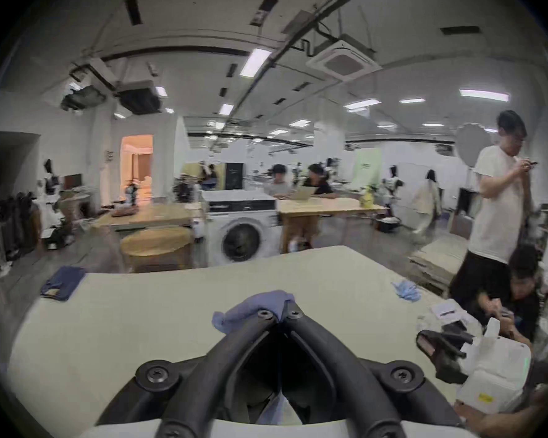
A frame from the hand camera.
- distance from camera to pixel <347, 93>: 583 cm
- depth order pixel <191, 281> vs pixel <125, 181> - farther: pixel <125, 181>
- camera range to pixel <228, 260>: 142 cm
